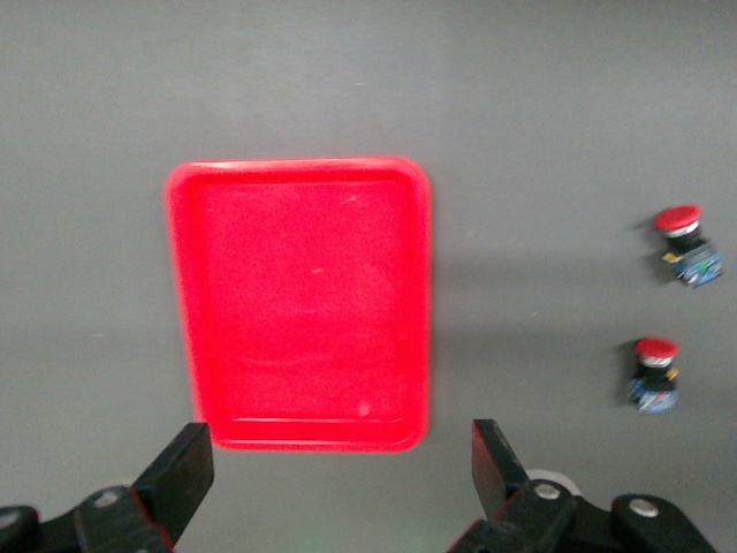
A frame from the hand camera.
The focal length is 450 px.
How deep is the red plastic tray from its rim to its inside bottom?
23 millimeters

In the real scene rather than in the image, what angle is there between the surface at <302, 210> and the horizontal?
0 degrees

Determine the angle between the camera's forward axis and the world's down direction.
15 degrees

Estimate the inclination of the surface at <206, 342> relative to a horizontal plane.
44 degrees

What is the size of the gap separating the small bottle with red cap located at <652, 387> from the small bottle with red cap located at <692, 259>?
64 millimeters

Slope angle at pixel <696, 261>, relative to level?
2 degrees

